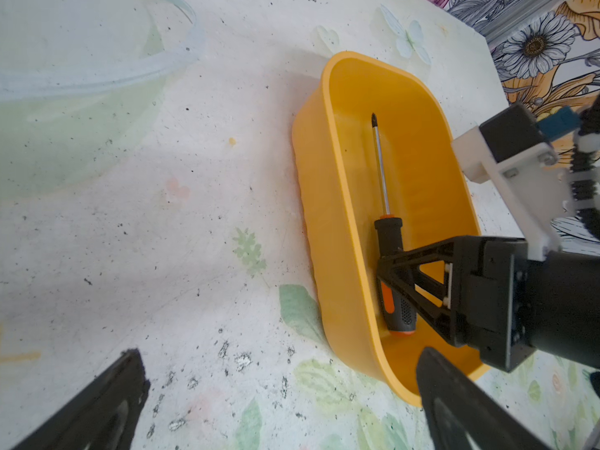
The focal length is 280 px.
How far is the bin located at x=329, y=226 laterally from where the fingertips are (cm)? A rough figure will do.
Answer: 3 right
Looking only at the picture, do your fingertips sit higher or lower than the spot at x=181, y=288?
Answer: lower
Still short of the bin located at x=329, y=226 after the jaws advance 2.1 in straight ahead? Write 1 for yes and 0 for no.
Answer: 1
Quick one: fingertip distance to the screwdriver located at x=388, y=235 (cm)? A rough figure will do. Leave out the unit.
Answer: 20
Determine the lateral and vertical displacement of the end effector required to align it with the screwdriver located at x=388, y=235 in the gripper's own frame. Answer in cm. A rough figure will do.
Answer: 10 right and 5 down
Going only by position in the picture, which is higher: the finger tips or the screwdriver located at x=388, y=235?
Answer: the screwdriver located at x=388, y=235
